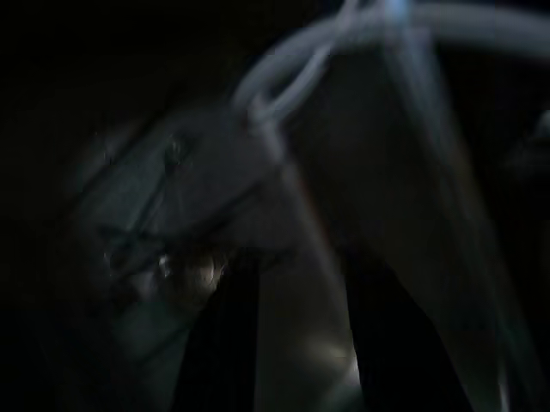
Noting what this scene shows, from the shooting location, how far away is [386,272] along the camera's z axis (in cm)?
9.1

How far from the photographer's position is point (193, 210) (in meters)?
0.381
